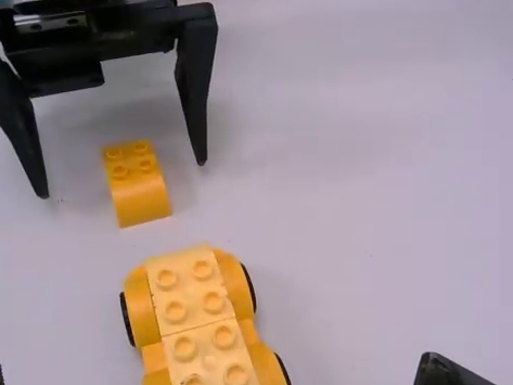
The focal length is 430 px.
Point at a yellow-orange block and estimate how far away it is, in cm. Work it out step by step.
Position in the image: (135, 176)
Edges: (111, 188), (161, 175)
Apparent span = sqrt((161 - 111)**2 + (188 - 175)**2) = 52 px
Real span ~ 3.0 cm
Depth = focal length * real span / apparent span = 430 * 3.0 / 52 = 24.8 cm
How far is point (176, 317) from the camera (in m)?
0.169
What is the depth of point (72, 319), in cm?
21.7
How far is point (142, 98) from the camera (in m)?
0.328
